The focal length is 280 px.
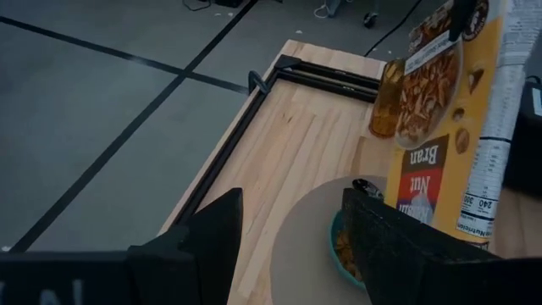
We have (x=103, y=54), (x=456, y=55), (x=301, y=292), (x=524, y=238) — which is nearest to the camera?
(x=456, y=55)

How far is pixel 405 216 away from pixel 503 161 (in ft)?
0.606

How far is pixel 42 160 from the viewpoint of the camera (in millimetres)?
1586

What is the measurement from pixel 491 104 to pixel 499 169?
0.165 ft

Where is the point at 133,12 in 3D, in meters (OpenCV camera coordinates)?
(-1.330, -1.361, 2.585)

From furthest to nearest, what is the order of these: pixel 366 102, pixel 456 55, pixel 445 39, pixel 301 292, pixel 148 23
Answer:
pixel 148 23 → pixel 366 102 → pixel 301 292 → pixel 445 39 → pixel 456 55

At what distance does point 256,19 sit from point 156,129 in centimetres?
147.9

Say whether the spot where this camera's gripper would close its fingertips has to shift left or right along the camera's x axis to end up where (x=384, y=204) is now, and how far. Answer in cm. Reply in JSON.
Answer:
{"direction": "right", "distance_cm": 2.6}

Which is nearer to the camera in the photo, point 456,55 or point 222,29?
point 456,55

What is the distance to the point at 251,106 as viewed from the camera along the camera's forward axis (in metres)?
0.669

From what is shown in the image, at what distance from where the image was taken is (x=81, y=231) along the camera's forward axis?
1.344 metres

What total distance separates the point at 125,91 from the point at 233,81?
0.765m

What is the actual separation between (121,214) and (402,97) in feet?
4.747

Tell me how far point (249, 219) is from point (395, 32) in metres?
2.495

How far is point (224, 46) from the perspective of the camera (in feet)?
7.488

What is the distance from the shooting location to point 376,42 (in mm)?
2298

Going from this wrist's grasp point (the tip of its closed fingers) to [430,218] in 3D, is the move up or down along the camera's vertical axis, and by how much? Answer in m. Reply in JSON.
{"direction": "down", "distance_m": 0.042}

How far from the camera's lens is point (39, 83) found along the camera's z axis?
1.978 meters

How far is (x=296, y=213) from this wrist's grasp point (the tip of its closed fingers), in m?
0.416

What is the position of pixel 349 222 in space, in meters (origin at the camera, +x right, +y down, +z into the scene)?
(0.027, 0.024, 0.099)

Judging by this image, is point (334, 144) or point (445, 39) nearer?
point (445, 39)

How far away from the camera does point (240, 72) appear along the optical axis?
208.2cm

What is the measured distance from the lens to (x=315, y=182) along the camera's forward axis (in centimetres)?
55.4

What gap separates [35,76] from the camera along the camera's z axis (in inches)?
79.58

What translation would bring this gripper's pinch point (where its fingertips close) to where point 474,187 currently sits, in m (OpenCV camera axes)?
(0.149, 0.006, 0.104)

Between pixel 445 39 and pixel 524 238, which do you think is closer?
pixel 445 39

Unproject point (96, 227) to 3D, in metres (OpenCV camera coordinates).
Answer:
(-0.879, 0.361, 1.356)
